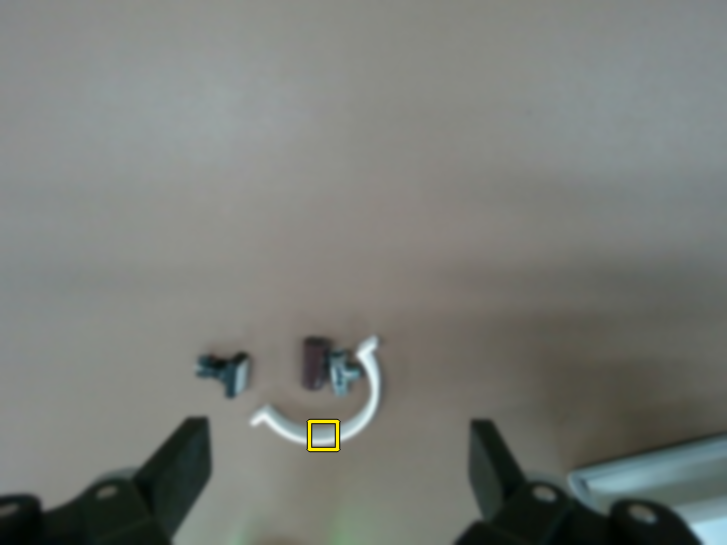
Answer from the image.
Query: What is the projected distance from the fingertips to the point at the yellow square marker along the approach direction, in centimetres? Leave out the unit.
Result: 39.6
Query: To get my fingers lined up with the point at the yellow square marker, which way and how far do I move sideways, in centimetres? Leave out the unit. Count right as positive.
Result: -4.8
